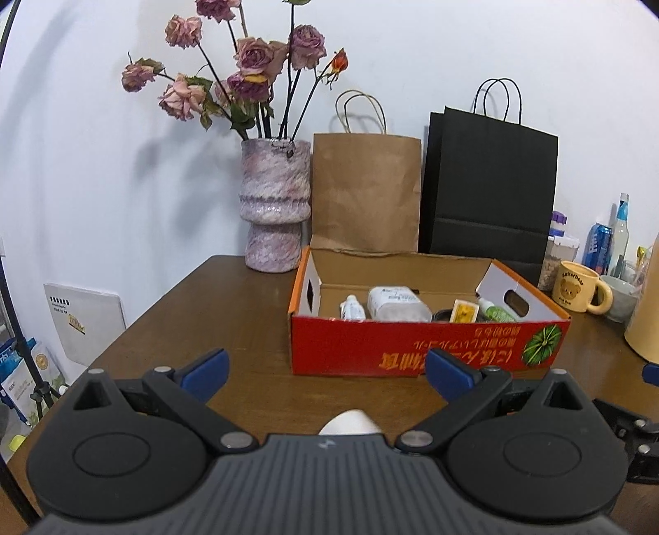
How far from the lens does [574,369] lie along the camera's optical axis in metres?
0.296

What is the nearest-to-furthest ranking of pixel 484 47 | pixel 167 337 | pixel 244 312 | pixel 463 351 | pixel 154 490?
pixel 154 490 < pixel 463 351 < pixel 167 337 < pixel 244 312 < pixel 484 47

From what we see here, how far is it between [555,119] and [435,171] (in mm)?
392

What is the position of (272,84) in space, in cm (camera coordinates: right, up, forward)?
(-8.4, 28.4, 39.1)

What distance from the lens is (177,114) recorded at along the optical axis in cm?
36.9

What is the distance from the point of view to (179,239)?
26.58 inches

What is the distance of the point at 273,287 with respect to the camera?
50.2cm

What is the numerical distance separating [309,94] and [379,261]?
0.367m

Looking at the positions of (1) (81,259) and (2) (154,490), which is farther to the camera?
(1) (81,259)

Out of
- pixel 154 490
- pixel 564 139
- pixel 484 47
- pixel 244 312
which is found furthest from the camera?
pixel 564 139

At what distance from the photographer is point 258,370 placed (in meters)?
0.303

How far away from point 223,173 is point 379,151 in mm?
333

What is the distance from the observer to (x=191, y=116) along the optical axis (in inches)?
15.50

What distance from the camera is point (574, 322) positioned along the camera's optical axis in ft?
1.370

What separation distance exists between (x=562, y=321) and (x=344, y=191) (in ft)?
1.384

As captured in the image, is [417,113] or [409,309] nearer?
[409,309]

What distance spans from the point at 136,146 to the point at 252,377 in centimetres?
64.9

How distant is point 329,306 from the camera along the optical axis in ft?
1.464

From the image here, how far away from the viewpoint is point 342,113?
555mm

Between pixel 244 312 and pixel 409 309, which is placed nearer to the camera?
pixel 409 309

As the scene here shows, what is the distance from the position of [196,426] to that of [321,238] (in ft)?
1.777

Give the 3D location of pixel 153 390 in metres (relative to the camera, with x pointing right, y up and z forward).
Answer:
(-0.052, -0.034, 0.075)

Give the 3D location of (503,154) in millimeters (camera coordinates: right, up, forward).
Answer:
(317, 217, 459)
